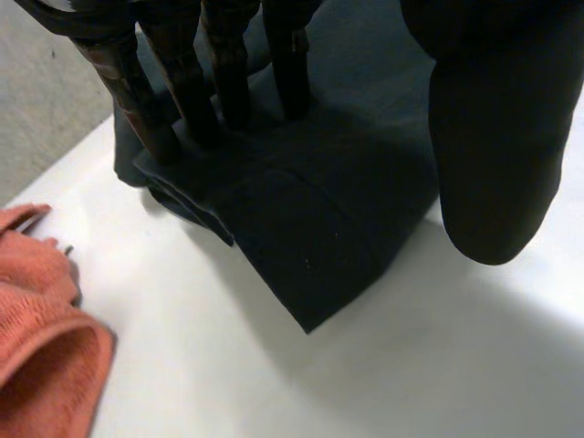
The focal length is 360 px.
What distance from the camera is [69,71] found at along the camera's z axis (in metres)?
0.495

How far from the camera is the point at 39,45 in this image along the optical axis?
467 mm

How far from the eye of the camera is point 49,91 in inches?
19.30

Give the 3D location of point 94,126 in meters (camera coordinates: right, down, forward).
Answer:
(-0.299, -0.144, 0.536)

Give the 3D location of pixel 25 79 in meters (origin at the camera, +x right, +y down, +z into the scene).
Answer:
(-0.352, -0.187, 0.467)

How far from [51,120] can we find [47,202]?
0.150 meters

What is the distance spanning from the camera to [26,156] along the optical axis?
50.0cm

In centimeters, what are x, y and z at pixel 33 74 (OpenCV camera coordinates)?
(-34.5, -19.7, 47.2)

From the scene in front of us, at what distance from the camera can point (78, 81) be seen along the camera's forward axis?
1.657ft

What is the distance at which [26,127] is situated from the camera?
1.596 feet

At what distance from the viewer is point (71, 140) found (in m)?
0.527

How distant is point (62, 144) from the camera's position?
1.710 ft

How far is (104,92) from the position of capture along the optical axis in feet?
1.729
